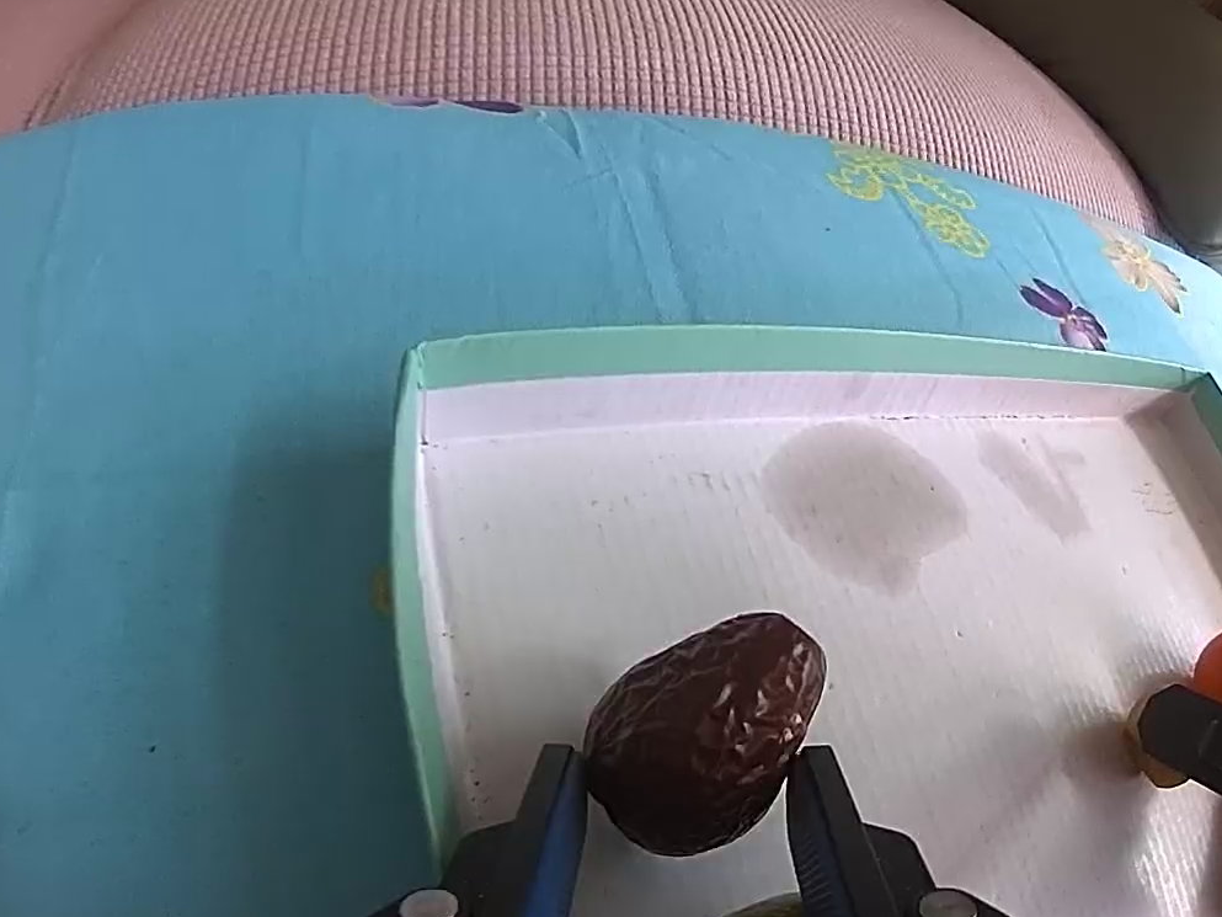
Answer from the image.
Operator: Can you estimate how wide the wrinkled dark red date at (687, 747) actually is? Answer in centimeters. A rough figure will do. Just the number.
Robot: 3
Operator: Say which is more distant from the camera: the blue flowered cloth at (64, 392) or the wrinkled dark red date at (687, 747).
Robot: blue flowered cloth
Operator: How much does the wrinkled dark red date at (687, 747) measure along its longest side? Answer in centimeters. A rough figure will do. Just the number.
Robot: 4
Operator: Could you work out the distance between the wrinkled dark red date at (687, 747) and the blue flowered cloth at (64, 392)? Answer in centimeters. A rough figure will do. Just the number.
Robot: 17
